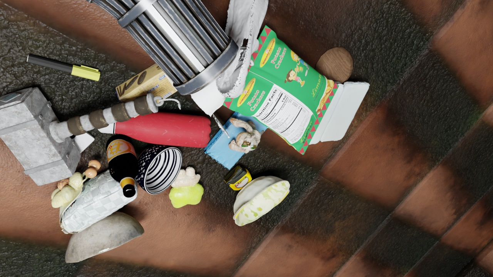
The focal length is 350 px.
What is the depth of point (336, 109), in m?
0.960
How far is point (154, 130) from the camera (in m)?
0.744
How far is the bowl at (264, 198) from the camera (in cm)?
99.8
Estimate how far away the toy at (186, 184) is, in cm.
91.7
